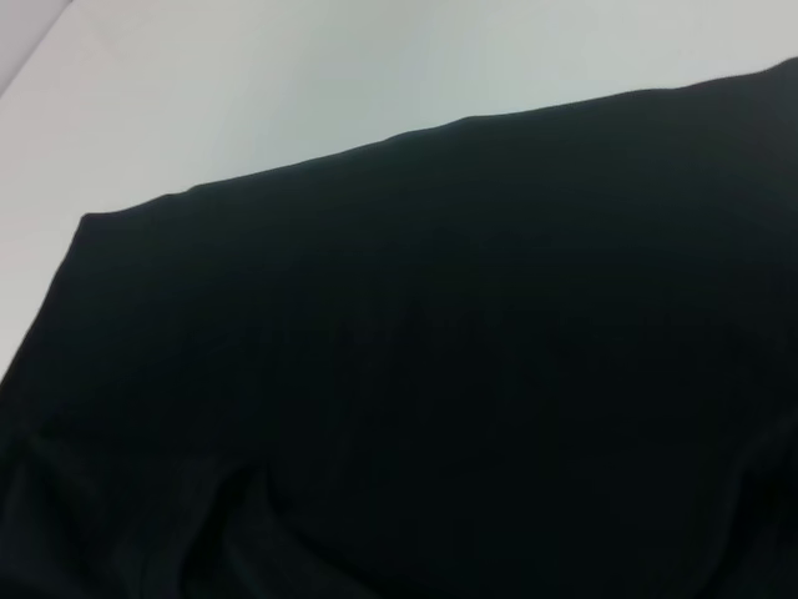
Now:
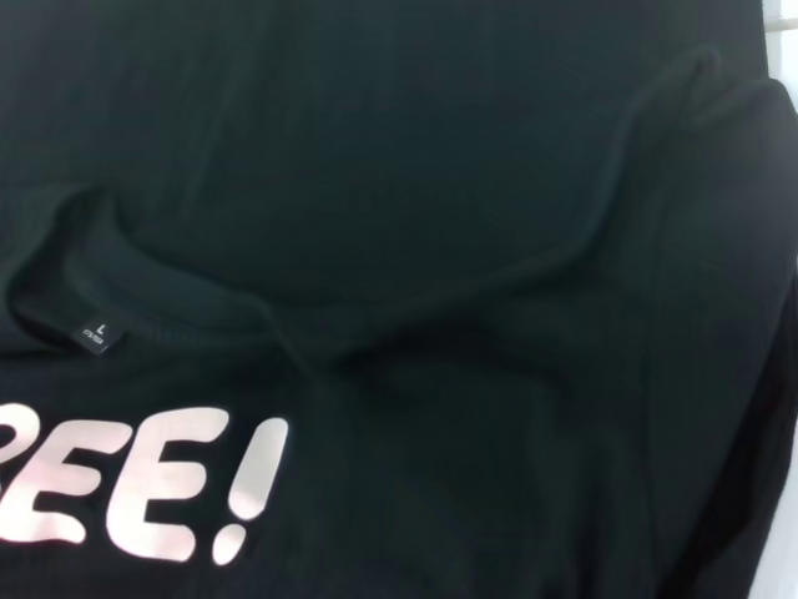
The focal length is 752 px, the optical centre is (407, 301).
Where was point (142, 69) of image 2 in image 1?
[288, 342]
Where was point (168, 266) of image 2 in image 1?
[315, 545]
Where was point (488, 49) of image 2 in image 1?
[605, 351]
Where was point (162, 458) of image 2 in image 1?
out of view
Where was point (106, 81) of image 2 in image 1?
[256, 351]
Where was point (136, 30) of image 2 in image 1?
[282, 304]
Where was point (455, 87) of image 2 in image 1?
[577, 387]
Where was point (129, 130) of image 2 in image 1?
[276, 401]
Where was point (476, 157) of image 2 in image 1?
[603, 461]
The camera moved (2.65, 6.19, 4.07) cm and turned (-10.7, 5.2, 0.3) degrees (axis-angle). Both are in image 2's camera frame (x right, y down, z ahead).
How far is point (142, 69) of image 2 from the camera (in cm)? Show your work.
Same point in image 1: (288, 342)
Lens distortion: small
Without the rotation = (288, 342) rotated by (10.7, -5.2, -0.3) degrees = (215, 201)
Parallax in y = 201 - 69 = 132 px
Pixels from centre = 201 - 301 = -100 px
Depth = (focal length * move down - pixels from centre * move ahead) / parallax = (752 * 6.19 - (-100) * 4.07) / 132 = (4654.88 - (-407)) / 132 = 5061.88 / 132 = 38.3 cm
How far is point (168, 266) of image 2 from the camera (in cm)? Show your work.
Same point in image 1: (315, 545)
Lens distortion: small
Without the rotation = (315, 545) rotated by (10.7, -5.2, -0.3) degrees = (251, 400)
Parallax in y = 400 - 266 = 134 px
Pixels from centre = 400 - 301 = 99 px
Depth = (focal length * move down - pixels from centre * move ahead) / parallax = (752 * 6.19 - 99 * 4.07) / 134 = (4654.88 - 402.93) / 134 = 4251.95 / 134 = 31.7 cm
